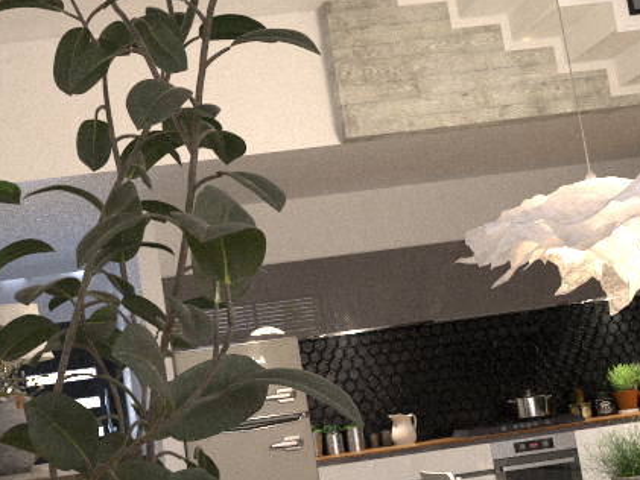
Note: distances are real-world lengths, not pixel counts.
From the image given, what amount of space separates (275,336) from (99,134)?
632 centimetres

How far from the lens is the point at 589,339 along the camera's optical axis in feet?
33.0

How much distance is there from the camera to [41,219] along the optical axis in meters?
8.95

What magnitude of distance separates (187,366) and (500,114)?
2.57 metres

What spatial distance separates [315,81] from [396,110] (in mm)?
513

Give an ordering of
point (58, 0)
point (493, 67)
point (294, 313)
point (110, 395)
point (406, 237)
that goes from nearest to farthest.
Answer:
point (58, 0)
point (493, 67)
point (294, 313)
point (406, 237)
point (110, 395)

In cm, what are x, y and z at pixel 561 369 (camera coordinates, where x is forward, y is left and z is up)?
(1000, -172, -94)

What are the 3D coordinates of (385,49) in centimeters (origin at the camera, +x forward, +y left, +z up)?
(790, -37, 111)

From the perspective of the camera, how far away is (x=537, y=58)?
808cm

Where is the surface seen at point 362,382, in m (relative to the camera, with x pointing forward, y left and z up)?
(9.69, -0.29, -1.01)

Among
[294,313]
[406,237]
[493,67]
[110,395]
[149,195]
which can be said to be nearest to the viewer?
[493,67]

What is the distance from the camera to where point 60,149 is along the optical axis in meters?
7.61

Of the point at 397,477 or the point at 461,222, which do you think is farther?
the point at 461,222

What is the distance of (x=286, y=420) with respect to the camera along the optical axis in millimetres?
8888

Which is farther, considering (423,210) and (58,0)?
(423,210)

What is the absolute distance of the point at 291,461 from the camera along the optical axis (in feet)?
28.9

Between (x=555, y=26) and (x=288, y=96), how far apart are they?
5.12 ft

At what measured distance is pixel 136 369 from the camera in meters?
1.89

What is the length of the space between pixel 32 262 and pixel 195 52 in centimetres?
379

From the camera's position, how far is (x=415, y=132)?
7.95 metres

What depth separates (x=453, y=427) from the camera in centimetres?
977

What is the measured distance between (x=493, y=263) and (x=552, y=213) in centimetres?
72

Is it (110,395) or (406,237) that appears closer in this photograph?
(406,237)
